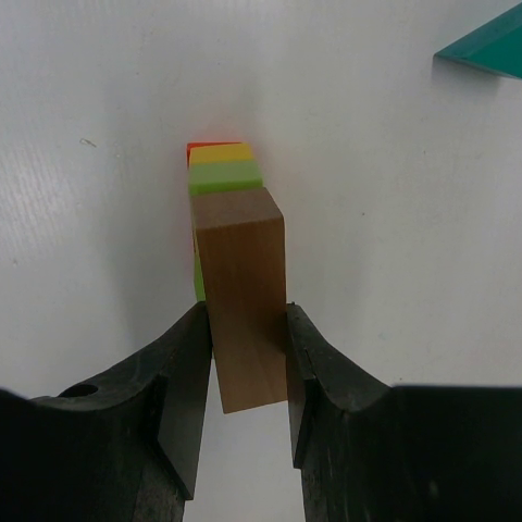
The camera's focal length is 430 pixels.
Input: Would a gripper moving from the teal peaked block at pixel (508, 42) to the plain tan block at pixel (241, 291) need to go rightward in the frame?
Output: no
Input: A list of the two items meant to run from left to right was accidentally written right to left. Which item heads that mistaken list, the plain tan block at pixel (241, 291) or the teal peaked block at pixel (508, 42)?
Output: the teal peaked block
Input: Printing this photo line by line beginning at the top, would the teal peaked block at pixel (508, 42) start printing later than the plain tan block at pixel (241, 291)?
Output: no
